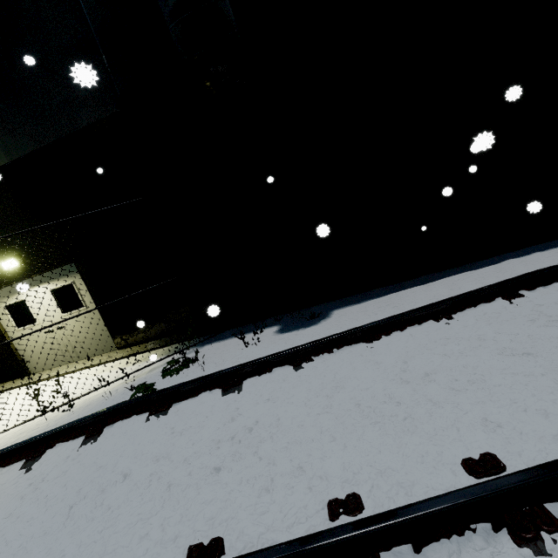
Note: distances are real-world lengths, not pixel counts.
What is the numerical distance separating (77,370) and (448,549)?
8212 mm

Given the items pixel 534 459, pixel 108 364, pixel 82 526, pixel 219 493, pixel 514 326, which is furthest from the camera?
pixel 108 364

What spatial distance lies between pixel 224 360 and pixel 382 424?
8.45 feet

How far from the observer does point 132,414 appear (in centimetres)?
346

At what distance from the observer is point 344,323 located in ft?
13.1

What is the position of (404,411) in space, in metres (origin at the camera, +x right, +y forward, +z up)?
(1.00, 2.21, -1.04)

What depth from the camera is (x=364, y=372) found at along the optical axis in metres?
2.83

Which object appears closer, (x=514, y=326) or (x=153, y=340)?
(x=514, y=326)

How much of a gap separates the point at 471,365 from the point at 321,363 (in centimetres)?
145

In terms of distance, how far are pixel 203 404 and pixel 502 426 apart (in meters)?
2.77

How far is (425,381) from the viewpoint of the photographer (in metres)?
2.49

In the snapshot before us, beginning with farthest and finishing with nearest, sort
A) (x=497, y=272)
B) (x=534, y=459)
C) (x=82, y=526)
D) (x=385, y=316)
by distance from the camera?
1. (x=497, y=272)
2. (x=385, y=316)
3. (x=82, y=526)
4. (x=534, y=459)

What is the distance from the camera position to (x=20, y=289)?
4598 mm

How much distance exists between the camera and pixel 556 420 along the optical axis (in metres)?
1.77

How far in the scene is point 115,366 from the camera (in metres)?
6.41

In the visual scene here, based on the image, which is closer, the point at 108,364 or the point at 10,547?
the point at 10,547

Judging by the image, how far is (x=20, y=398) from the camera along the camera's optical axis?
6461mm

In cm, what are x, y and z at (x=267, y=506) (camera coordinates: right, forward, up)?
(-8, 180, -147)

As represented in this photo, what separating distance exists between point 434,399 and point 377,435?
0.58 m

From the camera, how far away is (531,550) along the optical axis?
126cm

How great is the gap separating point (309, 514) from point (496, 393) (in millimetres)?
1614

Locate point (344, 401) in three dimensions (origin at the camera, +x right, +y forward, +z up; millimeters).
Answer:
(598, 2535, -1113)
